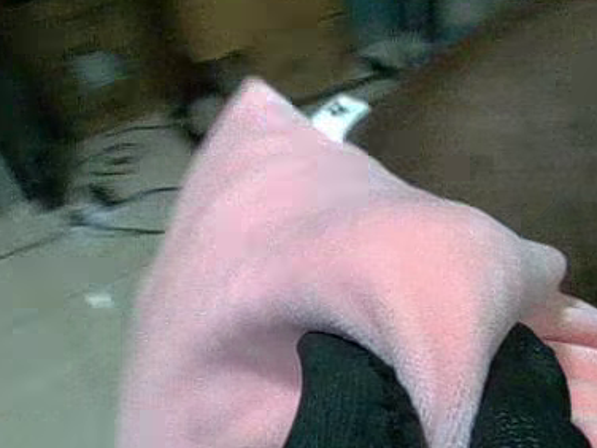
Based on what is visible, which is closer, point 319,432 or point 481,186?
point 319,432

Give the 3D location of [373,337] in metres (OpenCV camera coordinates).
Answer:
(0.009, 0.013, 0.073)

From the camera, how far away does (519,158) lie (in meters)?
0.559

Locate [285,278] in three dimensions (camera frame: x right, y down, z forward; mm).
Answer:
(-2, 8, 95)

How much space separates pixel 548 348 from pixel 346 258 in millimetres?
27

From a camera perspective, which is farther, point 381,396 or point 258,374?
point 258,374

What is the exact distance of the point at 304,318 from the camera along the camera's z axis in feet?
0.290

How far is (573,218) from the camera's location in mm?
577

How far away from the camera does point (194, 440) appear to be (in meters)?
0.123

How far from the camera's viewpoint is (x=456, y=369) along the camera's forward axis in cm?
6.7

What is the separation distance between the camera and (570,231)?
58.2 cm

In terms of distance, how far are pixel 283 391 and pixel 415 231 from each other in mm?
40

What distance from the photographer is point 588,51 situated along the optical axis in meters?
0.550

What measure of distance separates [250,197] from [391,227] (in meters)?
0.078

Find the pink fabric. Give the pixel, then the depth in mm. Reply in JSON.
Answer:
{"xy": [335, 285], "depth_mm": 82}

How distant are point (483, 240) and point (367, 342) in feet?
0.068

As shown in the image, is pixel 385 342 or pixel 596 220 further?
pixel 596 220

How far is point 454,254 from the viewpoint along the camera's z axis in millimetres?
76
